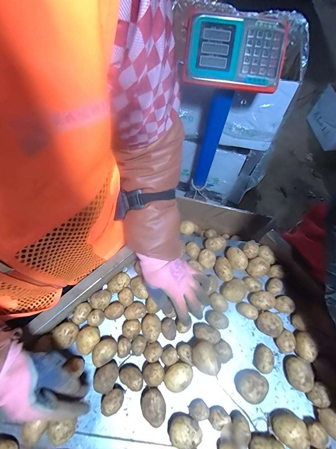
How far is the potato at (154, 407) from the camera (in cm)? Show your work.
Opposite edges: (150, 387), (156, 428)
True span ≈ 7.4 cm
Span in pixels = √((156 - 150)² + (428 - 387)²) = 41 px
Focal length ≈ 220 px
Distance from the camera = focal length × true span / span in pixels = 220 × 7.4 / 41 = 39.7 cm
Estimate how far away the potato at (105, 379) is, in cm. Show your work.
Opposite edges: (113, 360), (98, 393)
True span ≈ 6.8 cm
Span in pixels = √((113 - 98)² + (393 - 360)²) = 36 px
Distance from the camera = focal length × true span / span in pixels = 220 × 6.8 / 36 = 41.6 cm
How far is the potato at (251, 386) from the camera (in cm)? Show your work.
Opposite edges: (252, 369), (252, 404)
True span ≈ 6.7 cm
Span in pixels = 404 - 369 = 35 px
Distance from the camera = focal length × true span / span in pixels = 220 × 6.7 / 35 = 42.1 cm
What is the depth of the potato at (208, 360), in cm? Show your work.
Opposite edges: (206, 341), (206, 374)
True span ≈ 6.2 cm
Span in pixels = 374 - 341 = 33 px
Distance from the camera = focal length × true span / span in pixels = 220 × 6.2 / 33 = 41.3 cm
